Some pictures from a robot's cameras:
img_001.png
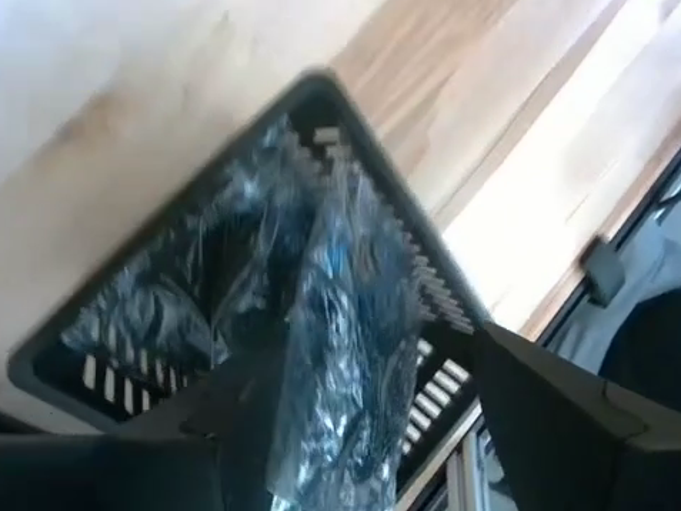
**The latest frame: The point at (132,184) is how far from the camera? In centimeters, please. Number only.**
16.0

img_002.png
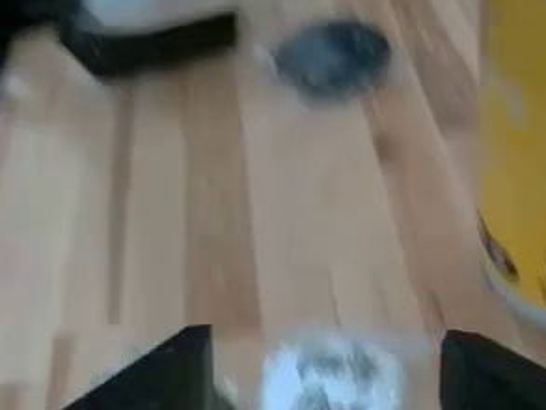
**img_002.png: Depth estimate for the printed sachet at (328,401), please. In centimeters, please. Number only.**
27.5

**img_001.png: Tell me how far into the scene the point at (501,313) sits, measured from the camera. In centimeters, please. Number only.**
28.4

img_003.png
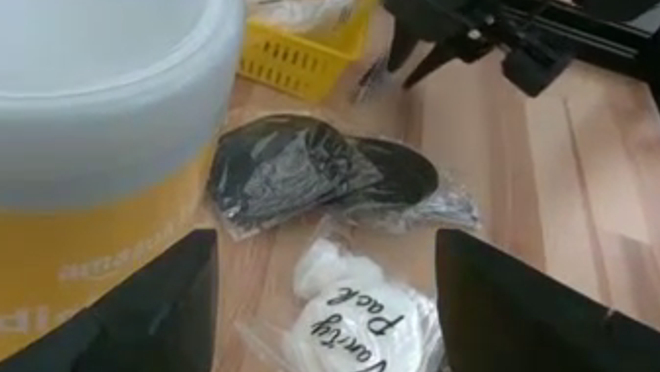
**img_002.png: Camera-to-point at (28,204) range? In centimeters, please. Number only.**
46.0

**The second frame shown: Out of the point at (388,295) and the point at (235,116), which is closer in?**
point at (388,295)

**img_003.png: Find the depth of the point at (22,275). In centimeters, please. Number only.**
14.1

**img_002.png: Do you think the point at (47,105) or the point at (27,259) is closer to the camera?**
point at (27,259)

